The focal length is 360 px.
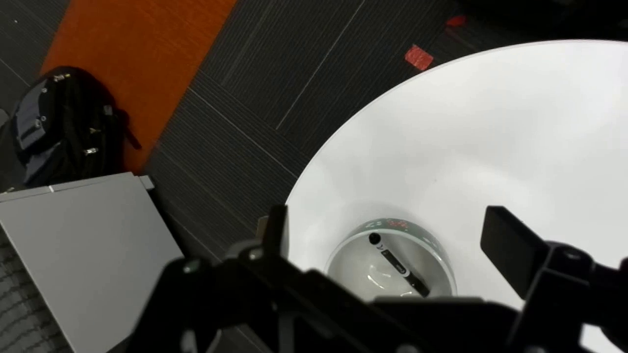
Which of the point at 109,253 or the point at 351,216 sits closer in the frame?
the point at 351,216

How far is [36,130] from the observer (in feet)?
4.07

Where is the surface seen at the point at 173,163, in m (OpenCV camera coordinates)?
(-0.523, -0.052, 1.314)

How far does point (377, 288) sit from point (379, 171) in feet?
0.43

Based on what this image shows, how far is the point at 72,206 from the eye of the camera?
102.9 centimetres

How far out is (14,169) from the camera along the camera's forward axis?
1527 millimetres

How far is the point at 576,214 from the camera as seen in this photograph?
0.35m

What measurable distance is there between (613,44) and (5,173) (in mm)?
2018

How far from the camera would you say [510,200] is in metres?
0.36

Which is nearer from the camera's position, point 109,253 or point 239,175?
point 109,253

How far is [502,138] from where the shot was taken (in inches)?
14.00

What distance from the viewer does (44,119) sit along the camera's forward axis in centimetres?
123.4

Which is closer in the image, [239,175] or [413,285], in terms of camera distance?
[413,285]

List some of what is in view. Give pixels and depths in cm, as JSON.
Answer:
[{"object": "marker", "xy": [399, 267], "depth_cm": 34.4}]

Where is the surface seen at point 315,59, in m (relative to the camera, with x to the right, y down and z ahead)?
(-0.007, -0.367, 1.115)

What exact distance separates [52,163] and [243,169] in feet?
2.16

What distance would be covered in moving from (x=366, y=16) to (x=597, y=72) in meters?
0.83

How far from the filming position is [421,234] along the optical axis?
0.33 meters
